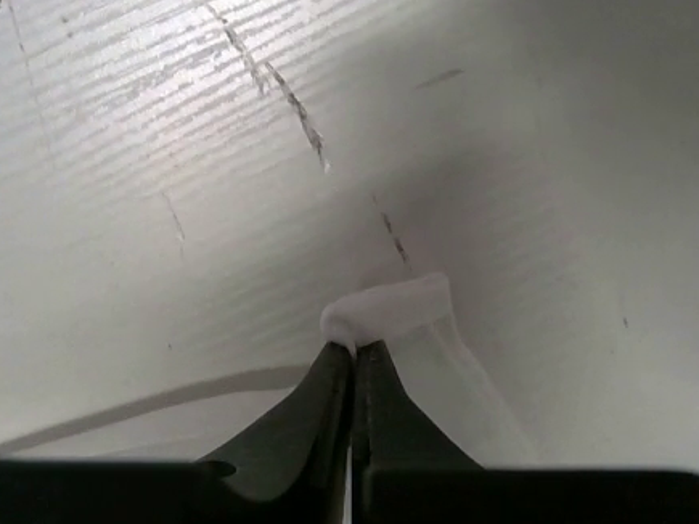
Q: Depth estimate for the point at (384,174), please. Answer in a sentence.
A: The camera sees the point at (384,174) at a depth of 14.7 cm.
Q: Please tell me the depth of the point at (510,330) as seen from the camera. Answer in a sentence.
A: The point at (510,330) lies at roughly 15.8 cm from the camera.
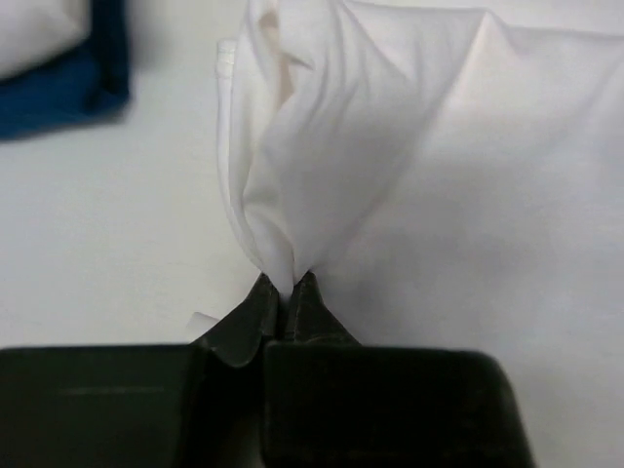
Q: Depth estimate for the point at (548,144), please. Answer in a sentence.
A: The camera sees the point at (548,144) at a depth of 16.6 cm.
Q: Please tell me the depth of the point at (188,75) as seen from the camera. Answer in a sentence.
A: The point at (188,75) lies at roughly 21.5 cm from the camera.
